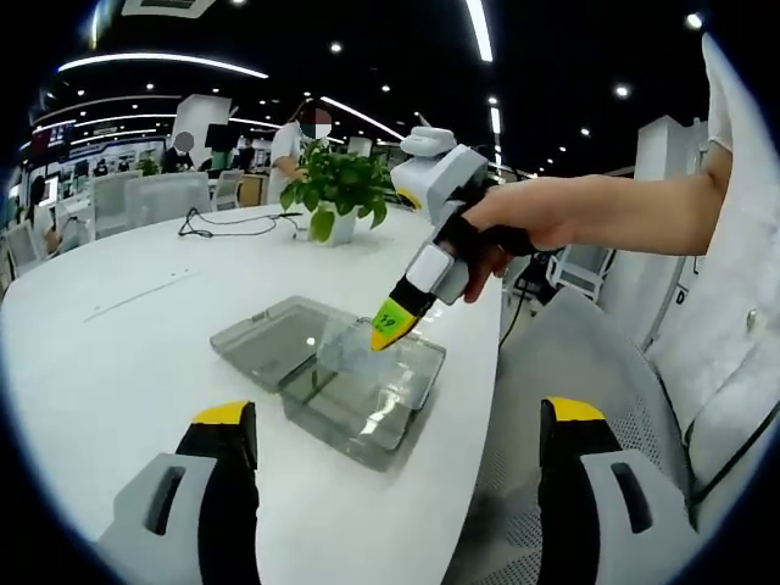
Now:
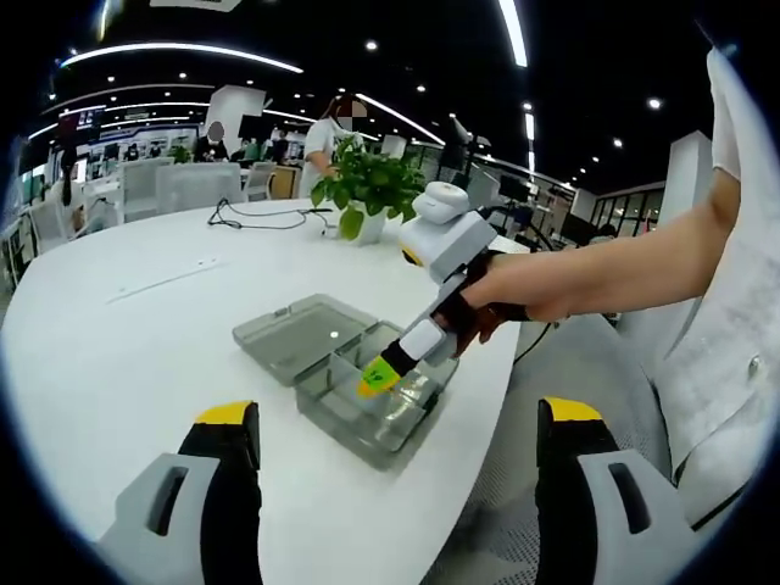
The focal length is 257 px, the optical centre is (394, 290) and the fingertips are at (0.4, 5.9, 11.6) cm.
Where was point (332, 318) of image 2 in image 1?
[310, 320]
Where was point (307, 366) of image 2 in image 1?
[291, 369]
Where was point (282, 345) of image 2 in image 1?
[262, 351]
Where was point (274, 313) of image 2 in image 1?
[252, 319]
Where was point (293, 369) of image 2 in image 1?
[276, 374]
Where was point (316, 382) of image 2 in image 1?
[301, 385]
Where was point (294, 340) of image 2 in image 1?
[274, 345]
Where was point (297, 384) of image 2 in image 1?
[282, 389]
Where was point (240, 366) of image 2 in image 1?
[221, 374]
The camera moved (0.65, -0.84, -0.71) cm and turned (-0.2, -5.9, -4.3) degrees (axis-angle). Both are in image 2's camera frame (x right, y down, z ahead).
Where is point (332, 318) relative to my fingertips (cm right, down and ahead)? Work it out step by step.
Match in image 1: (310, 320)
Lens distortion: small
Without the rotation = (310, 320) rotated by (0.2, 5.9, 4.3) degrees = (337, 313)
Disparity in x = 337 - 332 = 5 px, too small to triangulate
Depth by eye ≈ 35.1 cm
Right of the camera ≈ -8.8 cm
Down from the camera ≈ 3.9 cm
From the fingertips = (right, down, depth) - fingertips = (-8.8, 3.9, 35.1) - (0.4, 5.9, 11.6) = (-9.2, -2.0, 23.5) cm
Between the fingers? no
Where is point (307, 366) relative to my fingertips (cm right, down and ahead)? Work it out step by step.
Match in image 1: (291, 369)
Lens distortion: small
Without the rotation = (291, 369) rotated by (0.2, 5.9, 4.3) degrees = (315, 359)
Disparity in x = 315 - 307 = 8 px, too small to triangulate
Depth by eye ≈ 25.2 cm
Right of the camera ≈ -9.2 cm
Down from the camera ≈ 7.9 cm
From the fingertips = (right, down, depth) - fingertips = (-9.2, 7.9, 25.2) - (0.4, 5.9, 11.6) = (-9.6, 2.0, 13.6) cm
Between the fingers? no
